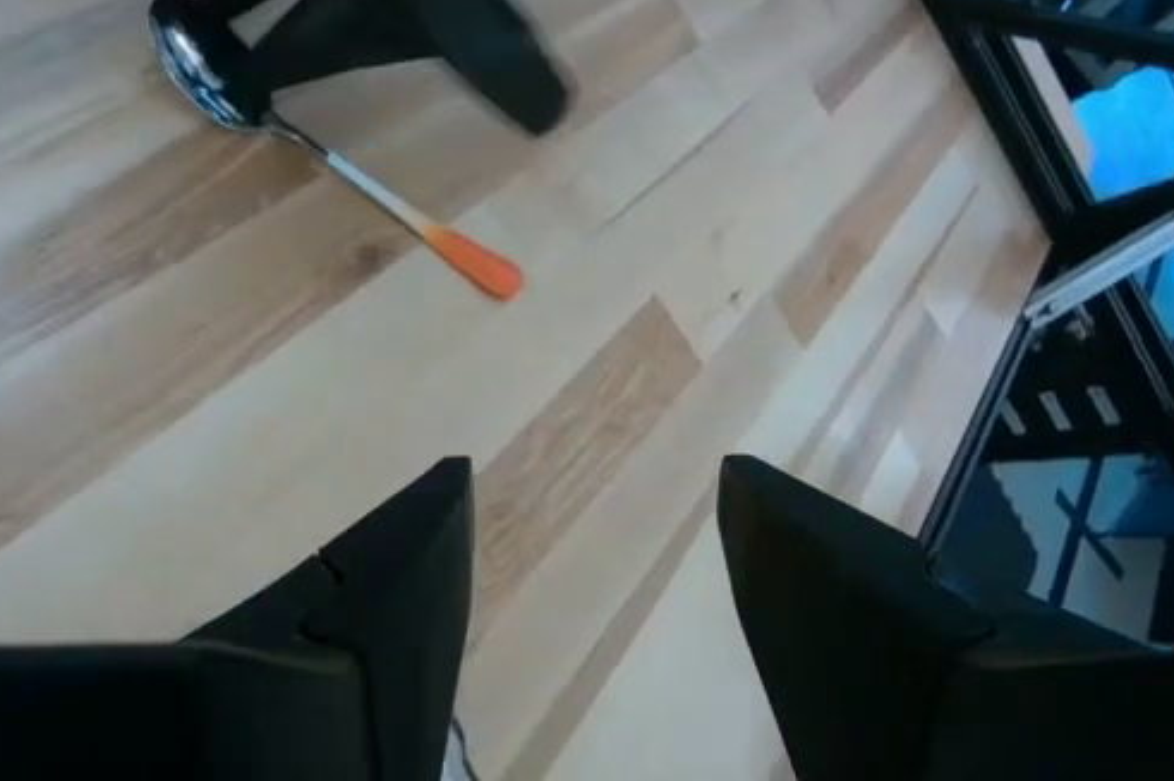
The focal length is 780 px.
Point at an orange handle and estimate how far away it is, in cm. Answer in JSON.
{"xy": [480, 264], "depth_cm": 33.6}
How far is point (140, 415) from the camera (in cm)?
25.1
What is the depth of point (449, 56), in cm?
21.7
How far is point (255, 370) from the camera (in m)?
0.27
